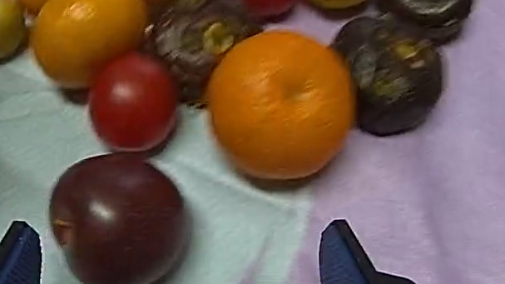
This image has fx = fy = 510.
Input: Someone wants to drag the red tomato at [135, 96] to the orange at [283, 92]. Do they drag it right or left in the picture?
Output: right
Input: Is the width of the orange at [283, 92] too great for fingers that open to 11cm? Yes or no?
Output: No.
